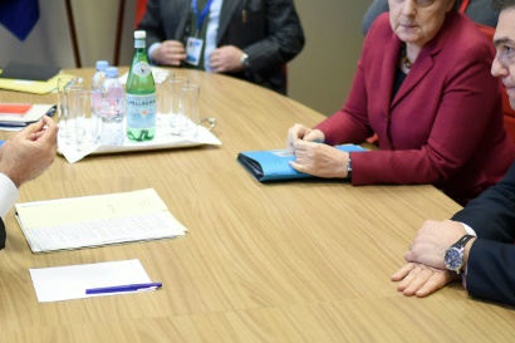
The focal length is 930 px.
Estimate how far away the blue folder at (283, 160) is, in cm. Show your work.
Edges: (237, 160), (365, 151)
Real span across the view: about 35.2 cm
Span in pixels = sqrt((365 - 237)^2 + (160 - 151)^2) = 128 px
Depth = focal length * real span / span in pixels = 930 * 35.2 / 128 = 255.8 cm
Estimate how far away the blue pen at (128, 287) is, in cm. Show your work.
Edges: (85, 292), (162, 284)
Real span across the view: about 15.4 cm
Span in pixels = sqrt((162 - 85)^2 + (292 - 284)^2) = 77 px
Depth = focal length * real span / span in pixels = 930 * 15.4 / 77 = 186.0 cm
